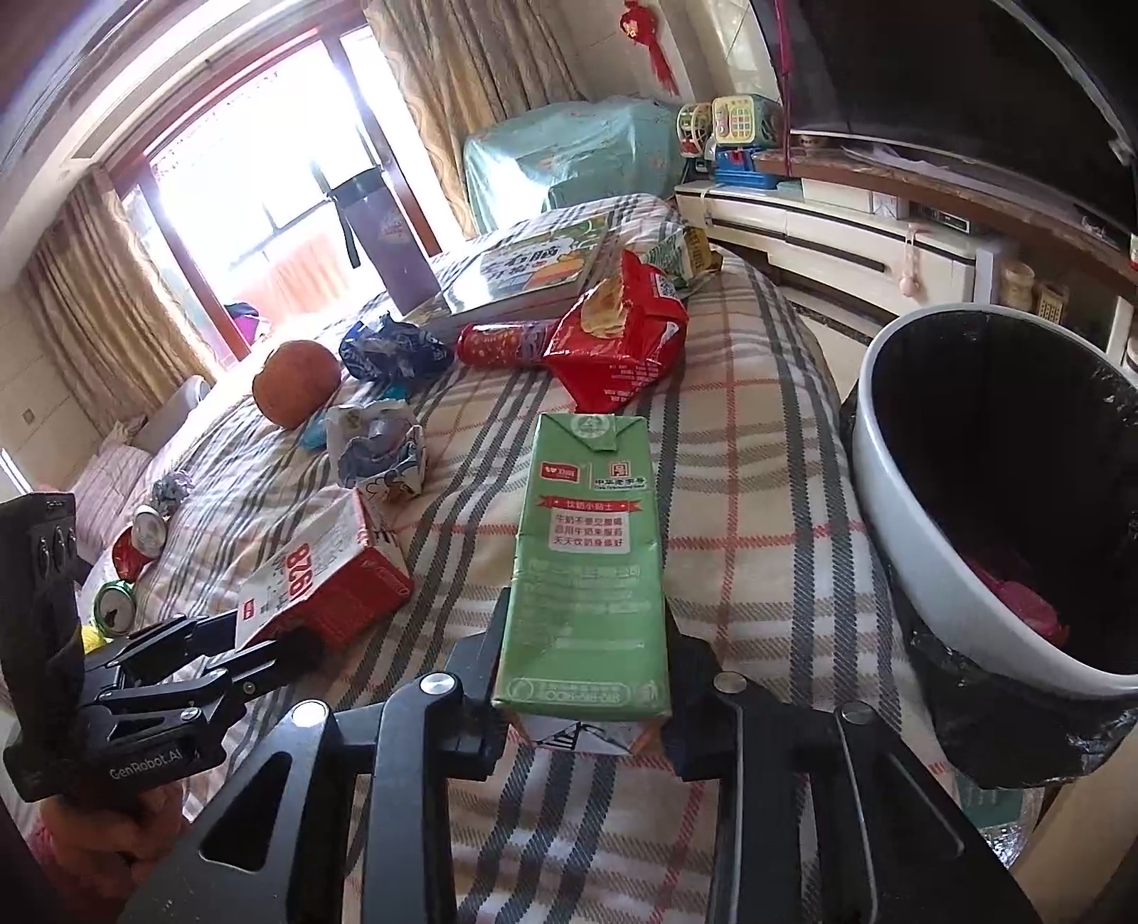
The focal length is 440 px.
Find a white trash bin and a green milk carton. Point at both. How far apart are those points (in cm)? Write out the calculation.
White trash bin: pixel (897, 512), depth ~ 10.4 cm
Green milk carton: pixel (587, 562), depth ~ 9.3 cm
Gap across the image ~ 9.2 cm
Depth gap = 10.4 - 9.3 = 1.1 cm
Total distance = sqrt(gap across the image**2 + depth gap**2) = sqrt(9.2**2 + 1.1**2) = 9.3 cm
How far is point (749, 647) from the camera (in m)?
0.117
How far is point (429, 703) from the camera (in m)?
0.072
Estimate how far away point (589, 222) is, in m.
0.390
